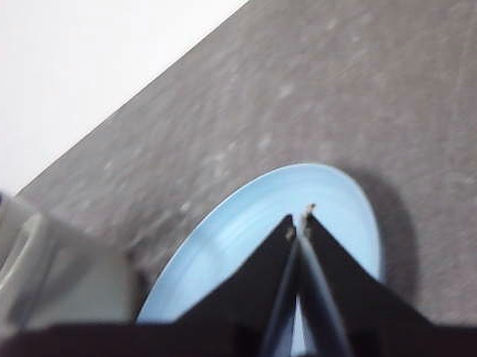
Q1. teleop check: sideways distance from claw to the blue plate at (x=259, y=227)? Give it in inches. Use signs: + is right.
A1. -1.1

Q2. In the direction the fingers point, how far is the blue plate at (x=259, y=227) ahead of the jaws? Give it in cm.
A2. 19.2

